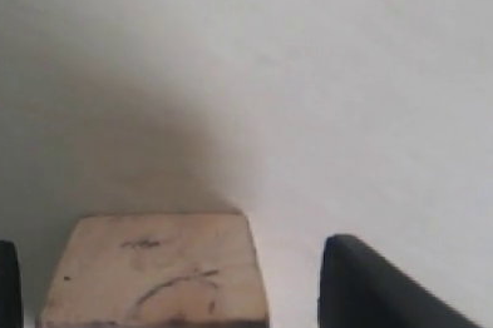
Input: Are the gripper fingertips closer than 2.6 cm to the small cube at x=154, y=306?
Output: Yep
